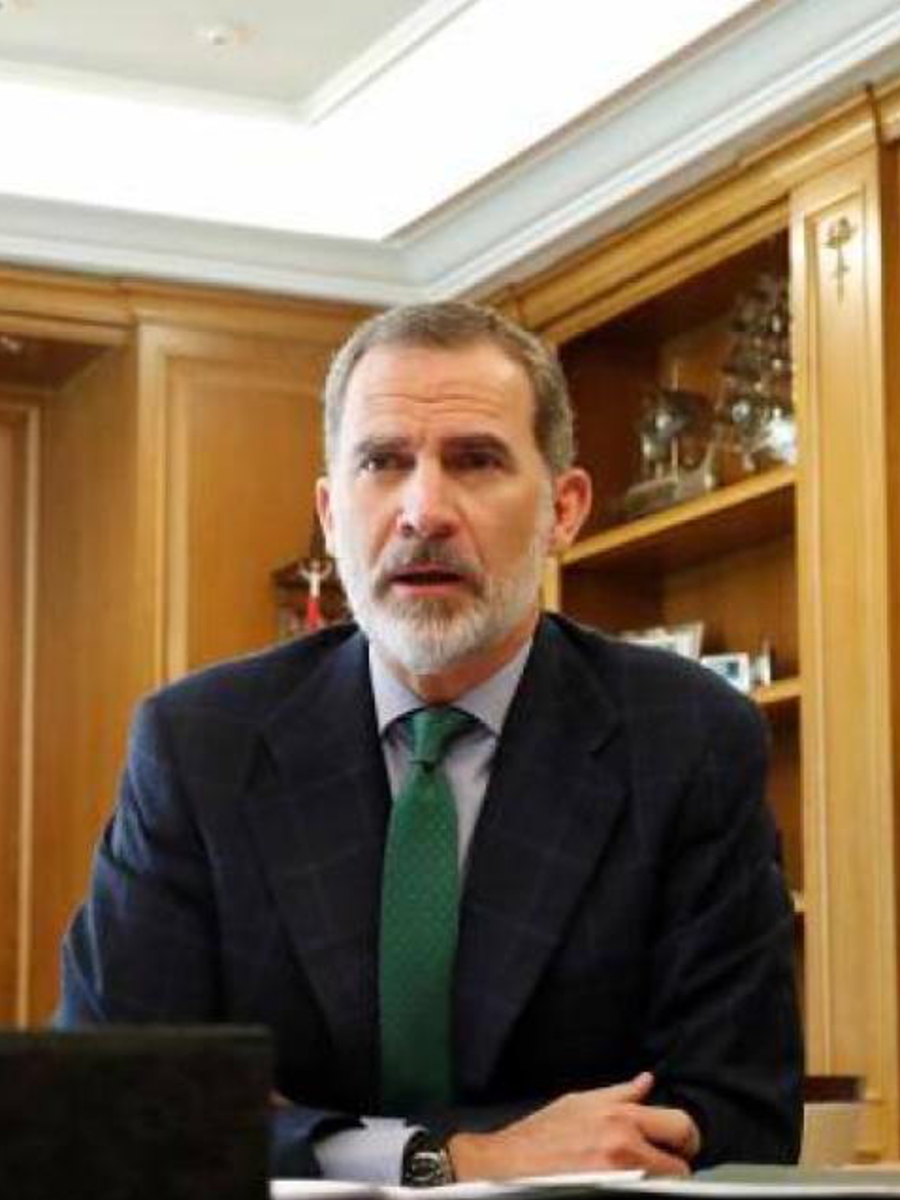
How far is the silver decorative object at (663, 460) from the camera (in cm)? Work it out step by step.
Edge pixels: (667, 387), (639, 518)
Actual span ≈ 30.1 cm
Apparent span = sqrt((667 - 639)^2 + (518 - 387)^2) = 134 px
Focal length ≈ 2600 px
Depth = focal length * actual span / apparent span = 2600 * 30.1 / 134 = 584.0 cm
